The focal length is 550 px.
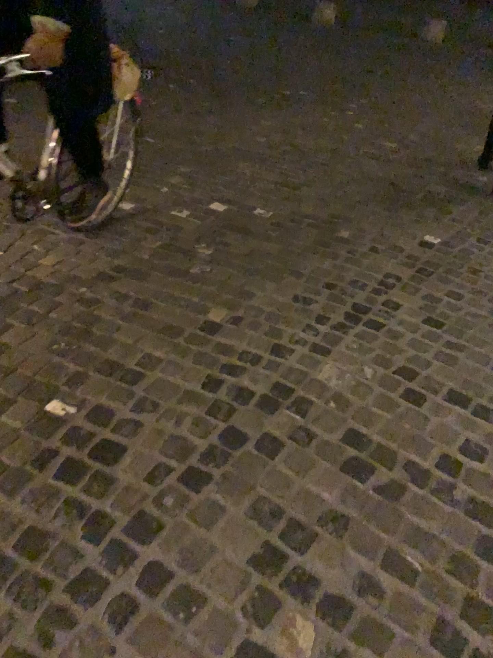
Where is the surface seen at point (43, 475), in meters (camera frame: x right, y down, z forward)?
(-0.55, 0.42, 1.50)

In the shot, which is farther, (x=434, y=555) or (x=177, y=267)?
(x=177, y=267)

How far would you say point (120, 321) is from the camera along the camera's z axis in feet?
7.11

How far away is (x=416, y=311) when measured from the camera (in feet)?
8.26

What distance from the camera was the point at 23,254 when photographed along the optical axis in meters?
2.54

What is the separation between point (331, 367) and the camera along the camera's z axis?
208cm

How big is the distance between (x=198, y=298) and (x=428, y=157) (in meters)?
3.25

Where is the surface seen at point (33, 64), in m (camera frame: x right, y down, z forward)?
(-0.78, -0.94, 2.00)

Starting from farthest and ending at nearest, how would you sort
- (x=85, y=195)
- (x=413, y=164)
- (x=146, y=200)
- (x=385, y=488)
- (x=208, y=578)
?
(x=413, y=164) > (x=146, y=200) > (x=85, y=195) > (x=385, y=488) > (x=208, y=578)

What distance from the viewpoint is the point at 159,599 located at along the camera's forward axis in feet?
4.11

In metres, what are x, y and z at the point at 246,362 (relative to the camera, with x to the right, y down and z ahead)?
(0.00, 0.15, 2.05)

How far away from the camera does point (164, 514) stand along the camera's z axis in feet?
4.74

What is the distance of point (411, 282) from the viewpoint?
276 cm

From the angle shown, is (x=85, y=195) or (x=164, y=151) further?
(x=164, y=151)

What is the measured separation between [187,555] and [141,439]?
0.41m

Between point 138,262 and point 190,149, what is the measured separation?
1.98 m

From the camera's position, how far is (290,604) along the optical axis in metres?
1.28

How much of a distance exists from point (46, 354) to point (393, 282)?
5.51ft

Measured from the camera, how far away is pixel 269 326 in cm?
227

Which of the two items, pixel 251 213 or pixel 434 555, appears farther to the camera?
pixel 251 213

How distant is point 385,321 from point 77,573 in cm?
163

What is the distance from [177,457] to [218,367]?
0.46m

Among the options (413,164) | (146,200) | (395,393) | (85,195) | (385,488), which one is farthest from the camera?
(413,164)
